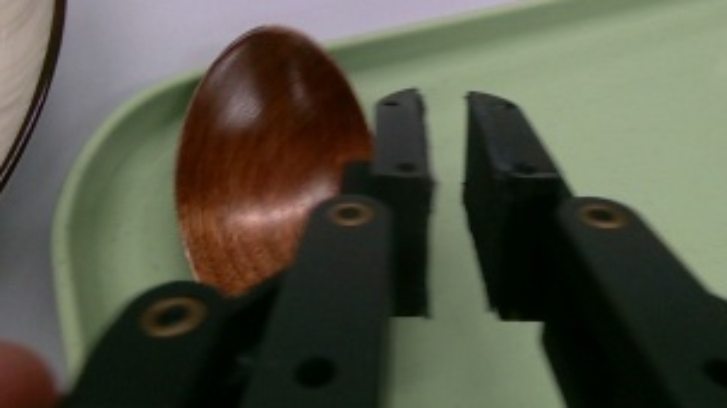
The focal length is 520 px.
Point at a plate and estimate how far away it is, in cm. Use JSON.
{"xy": [699, 80], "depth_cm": 16.4}
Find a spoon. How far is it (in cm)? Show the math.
Pixel: (277, 133)
Opposite edges: (187, 250), (329, 57)
Apparent size = √((329 − 187)² + (250 − 57)²) = 240 px
True size ≈ 5.0 cm
Distance from the camera = focal length × true size ÷ apparent size = 520 × 5.0 ÷ 240 = 10.8 cm
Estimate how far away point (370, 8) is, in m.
0.158
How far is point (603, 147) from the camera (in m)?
0.146
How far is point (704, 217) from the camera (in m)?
0.142
